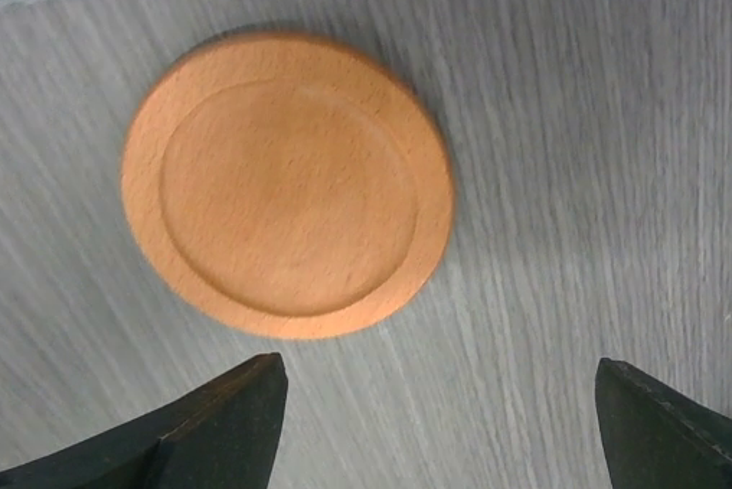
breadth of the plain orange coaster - 3.5 in.
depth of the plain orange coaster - 6.6 in.
